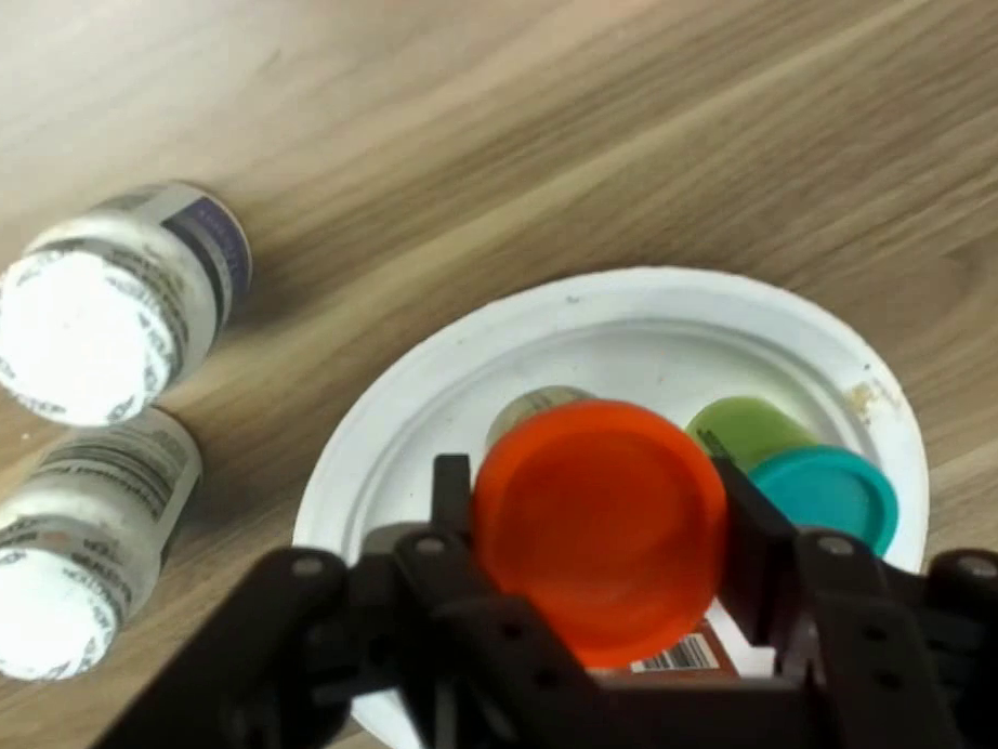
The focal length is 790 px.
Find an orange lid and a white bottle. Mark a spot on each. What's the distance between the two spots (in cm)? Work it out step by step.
Orange lid: pixel (596, 510), depth ≈ 15.2 cm
White bottle: pixel (58, 577), depth ≈ 18.8 cm
Offset across the image ≈ 12.2 cm
Depth offset = 18.8 - 15.2 = 3.6 cm
Straight-line distance = √(offset across the image² + depth offset²) = √(12.2² + 3.6²) = 12.7 cm
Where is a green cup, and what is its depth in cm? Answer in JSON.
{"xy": [742, 429], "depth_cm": 24.8}
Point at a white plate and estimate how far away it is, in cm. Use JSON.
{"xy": [669, 339], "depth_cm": 25.2}
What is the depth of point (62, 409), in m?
0.171
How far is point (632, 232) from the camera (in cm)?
24.7
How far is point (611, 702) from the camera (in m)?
0.084
